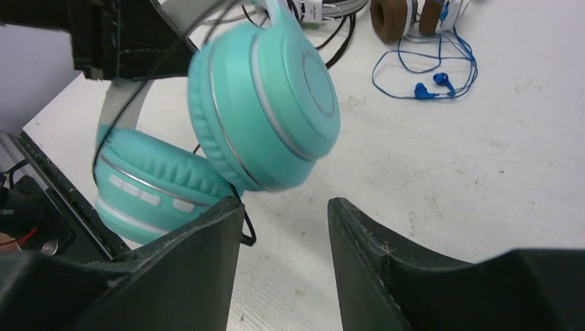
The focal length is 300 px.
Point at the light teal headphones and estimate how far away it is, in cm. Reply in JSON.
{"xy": [263, 98], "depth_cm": 13.2}
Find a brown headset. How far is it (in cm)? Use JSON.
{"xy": [390, 23], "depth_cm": 42.8}
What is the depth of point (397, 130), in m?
0.393
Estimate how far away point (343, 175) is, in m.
0.384
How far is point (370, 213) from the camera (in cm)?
35.3
